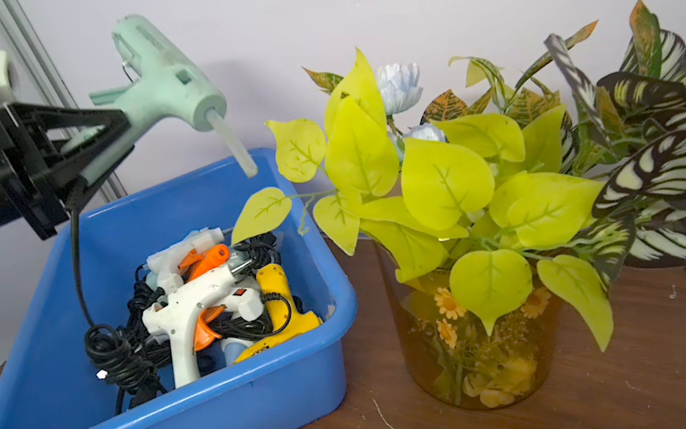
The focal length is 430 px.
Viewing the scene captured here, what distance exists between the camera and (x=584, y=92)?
22.0 centimetres

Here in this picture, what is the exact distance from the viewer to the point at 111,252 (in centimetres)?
60.8

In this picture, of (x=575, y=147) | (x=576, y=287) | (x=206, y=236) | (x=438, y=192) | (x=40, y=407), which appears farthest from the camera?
(x=206, y=236)

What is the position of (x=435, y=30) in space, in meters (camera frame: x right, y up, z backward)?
(0.094, 0.173, -0.463)

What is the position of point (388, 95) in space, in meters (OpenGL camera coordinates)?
(0.028, 0.068, -0.278)

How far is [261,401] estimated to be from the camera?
34.4cm

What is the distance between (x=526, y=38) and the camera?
0.438m

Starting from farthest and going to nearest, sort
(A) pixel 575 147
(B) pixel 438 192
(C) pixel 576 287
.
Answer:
1. (A) pixel 575 147
2. (B) pixel 438 192
3. (C) pixel 576 287

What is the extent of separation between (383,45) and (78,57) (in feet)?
1.592

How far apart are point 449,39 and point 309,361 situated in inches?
13.08

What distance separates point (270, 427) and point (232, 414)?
51mm

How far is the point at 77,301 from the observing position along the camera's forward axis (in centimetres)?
50.5

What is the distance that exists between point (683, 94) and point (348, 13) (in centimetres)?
33.8

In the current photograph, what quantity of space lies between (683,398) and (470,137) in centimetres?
29.0

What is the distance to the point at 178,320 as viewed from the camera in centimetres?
43.3

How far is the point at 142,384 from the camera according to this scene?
46.3cm

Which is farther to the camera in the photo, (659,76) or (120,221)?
(120,221)

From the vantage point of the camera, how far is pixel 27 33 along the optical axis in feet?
2.182

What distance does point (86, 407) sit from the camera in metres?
0.424

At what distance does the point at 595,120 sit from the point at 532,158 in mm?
64

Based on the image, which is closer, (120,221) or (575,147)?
(575,147)

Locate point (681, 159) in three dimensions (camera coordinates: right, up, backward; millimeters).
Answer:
(141, 21, -188)
